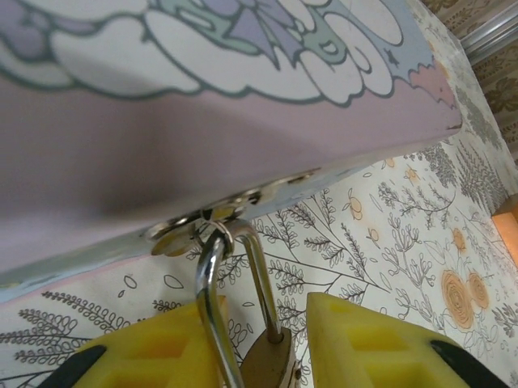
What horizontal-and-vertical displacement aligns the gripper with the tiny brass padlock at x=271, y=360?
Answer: Right 0.0 inches and down 0.5 inches
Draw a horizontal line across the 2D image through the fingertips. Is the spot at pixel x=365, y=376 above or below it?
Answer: Below
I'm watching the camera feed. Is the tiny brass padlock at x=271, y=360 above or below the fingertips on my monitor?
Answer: Below
